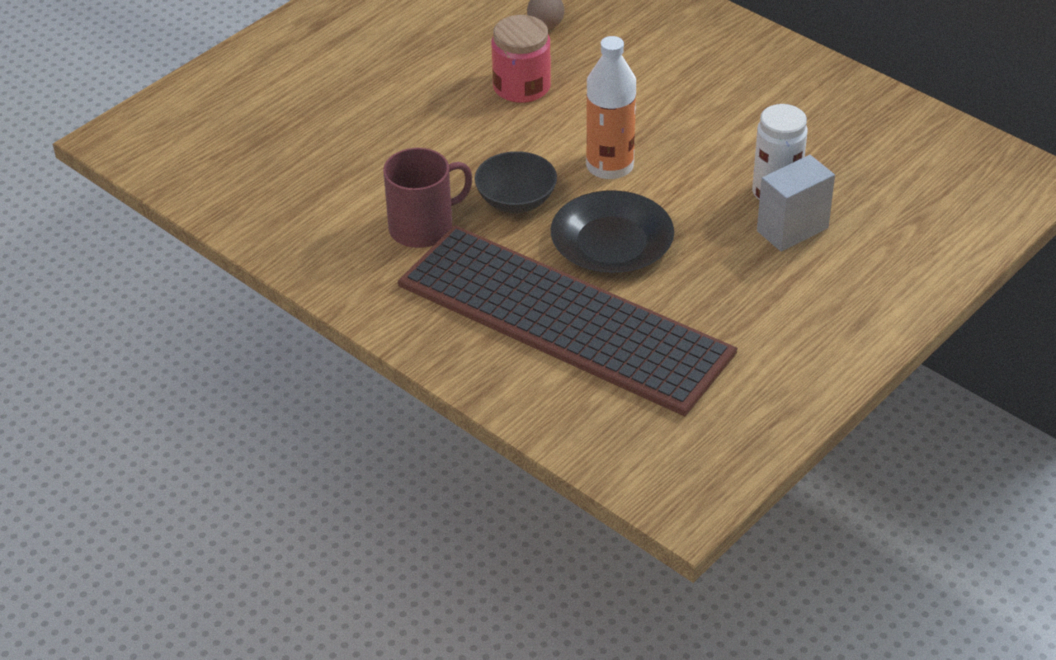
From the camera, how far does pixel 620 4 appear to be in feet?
9.76

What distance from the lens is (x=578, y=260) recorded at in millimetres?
2537

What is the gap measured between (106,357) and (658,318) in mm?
1308

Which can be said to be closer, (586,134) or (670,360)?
(670,360)

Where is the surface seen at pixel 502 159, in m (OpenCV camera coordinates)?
(-0.036, -0.235, 2.661)

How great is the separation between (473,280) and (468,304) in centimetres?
4.3

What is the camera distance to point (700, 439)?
232.9cm

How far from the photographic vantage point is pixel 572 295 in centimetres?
248.7

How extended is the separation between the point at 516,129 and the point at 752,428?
0.65 metres

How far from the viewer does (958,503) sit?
3126mm

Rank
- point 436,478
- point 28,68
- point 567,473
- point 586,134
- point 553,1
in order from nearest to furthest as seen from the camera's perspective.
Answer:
point 567,473
point 586,134
point 553,1
point 436,478
point 28,68

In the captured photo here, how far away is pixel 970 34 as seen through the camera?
287.5 cm

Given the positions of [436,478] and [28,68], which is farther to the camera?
[28,68]

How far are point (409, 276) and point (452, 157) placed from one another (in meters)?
0.27

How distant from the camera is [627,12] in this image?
2959 millimetres

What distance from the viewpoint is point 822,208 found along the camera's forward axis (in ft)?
8.40

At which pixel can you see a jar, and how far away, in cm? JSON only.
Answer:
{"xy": [520, 58], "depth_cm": 274.1}

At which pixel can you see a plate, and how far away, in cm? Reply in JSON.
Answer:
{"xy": [612, 231], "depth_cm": 259.4}

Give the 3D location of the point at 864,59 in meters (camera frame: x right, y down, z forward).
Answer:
(0.532, -0.428, 3.052)
